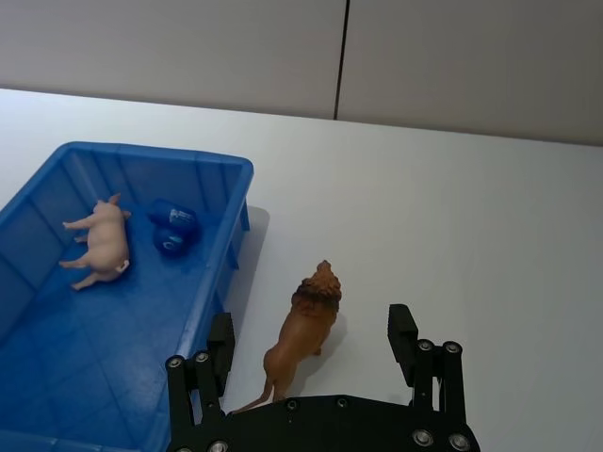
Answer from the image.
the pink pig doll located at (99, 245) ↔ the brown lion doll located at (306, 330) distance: 189 mm
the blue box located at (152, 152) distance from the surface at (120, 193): 55 mm
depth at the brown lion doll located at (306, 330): 247 mm
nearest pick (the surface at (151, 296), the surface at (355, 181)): The surface at (151, 296)
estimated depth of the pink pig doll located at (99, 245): 307 mm
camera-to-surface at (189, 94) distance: 509 mm
